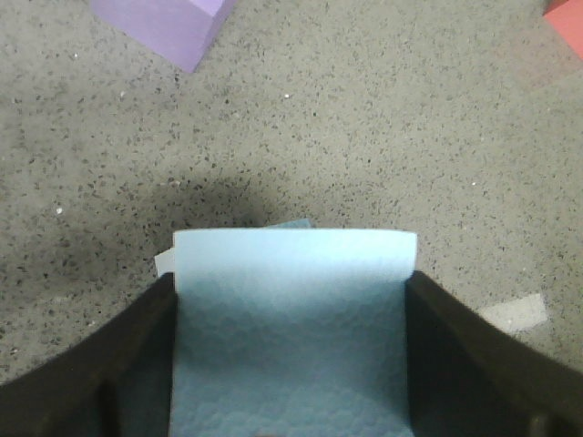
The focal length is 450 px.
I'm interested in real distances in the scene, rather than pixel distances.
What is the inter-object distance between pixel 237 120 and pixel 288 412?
0.185m

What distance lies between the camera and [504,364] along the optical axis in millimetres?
73

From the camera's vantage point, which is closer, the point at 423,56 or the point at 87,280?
the point at 87,280

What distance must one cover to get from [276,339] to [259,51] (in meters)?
0.209

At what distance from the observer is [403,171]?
0.969 ft

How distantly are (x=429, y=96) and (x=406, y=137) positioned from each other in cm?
4.0

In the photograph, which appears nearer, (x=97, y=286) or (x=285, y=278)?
(x=285, y=278)

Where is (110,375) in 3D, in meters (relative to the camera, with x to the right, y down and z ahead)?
(-0.028, 0.028, 0.070)

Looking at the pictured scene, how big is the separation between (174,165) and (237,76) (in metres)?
0.066

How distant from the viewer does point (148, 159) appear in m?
0.233

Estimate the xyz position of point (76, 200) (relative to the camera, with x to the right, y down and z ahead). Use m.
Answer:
(-0.104, 0.001, 0.216)

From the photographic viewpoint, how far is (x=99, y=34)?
9.25 inches

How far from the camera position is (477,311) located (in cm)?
29.8

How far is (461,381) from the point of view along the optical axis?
79 millimetres

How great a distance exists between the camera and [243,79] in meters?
0.262

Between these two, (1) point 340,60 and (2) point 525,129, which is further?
(2) point 525,129

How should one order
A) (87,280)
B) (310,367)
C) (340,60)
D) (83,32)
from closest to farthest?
1. (310,367)
2. (87,280)
3. (83,32)
4. (340,60)

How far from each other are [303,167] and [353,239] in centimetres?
16.6

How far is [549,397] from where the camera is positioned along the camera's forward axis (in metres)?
0.064

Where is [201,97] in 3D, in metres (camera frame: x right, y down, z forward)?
(-0.051, -0.056, 0.250)

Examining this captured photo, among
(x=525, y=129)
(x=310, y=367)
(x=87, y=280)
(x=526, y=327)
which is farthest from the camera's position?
(x=525, y=129)

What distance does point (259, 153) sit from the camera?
257 mm

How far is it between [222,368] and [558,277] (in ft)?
1.036
